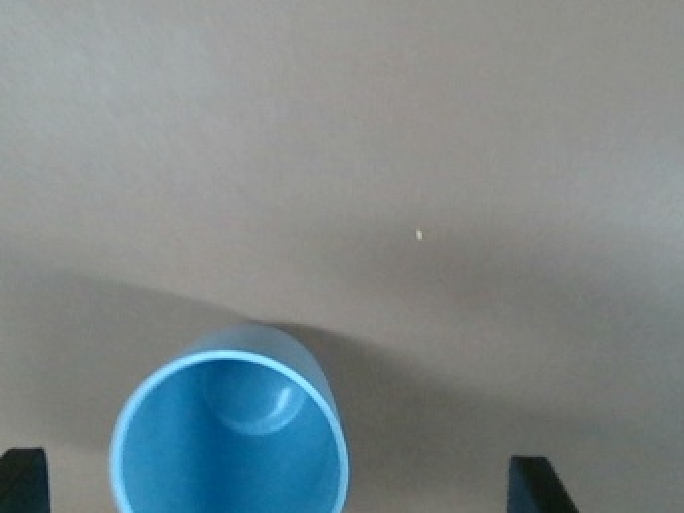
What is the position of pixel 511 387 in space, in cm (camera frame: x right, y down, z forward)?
(7.9, 6.0, 36.8)

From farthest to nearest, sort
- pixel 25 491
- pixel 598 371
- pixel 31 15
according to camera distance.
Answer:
pixel 598 371 → pixel 31 15 → pixel 25 491

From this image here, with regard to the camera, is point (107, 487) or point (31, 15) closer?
point (31, 15)

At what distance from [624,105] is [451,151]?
0.269ft

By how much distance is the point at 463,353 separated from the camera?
36.5cm

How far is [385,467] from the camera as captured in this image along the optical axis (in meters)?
0.37

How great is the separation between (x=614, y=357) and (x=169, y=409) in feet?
0.67

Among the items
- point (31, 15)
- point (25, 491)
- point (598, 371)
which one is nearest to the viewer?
point (25, 491)

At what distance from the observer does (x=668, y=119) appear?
35.5cm

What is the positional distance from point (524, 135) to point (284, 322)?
0.455 feet

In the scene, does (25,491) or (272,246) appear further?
(272,246)

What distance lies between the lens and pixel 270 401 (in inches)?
14.43

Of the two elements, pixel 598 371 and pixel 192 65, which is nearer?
pixel 192 65

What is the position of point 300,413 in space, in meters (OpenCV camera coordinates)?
(-0.019, 0.072, 0.366)

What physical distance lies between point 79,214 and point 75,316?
0.05 metres

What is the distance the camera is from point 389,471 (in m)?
0.37

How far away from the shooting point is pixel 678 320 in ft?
1.20

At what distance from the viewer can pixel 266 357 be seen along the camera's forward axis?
0.895 ft

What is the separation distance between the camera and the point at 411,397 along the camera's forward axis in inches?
14.45

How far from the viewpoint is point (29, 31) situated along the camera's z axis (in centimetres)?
34.1

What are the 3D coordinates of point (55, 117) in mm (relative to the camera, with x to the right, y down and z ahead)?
(-130, -63, 346)

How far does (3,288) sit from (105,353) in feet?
0.18

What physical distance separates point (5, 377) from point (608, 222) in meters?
0.29
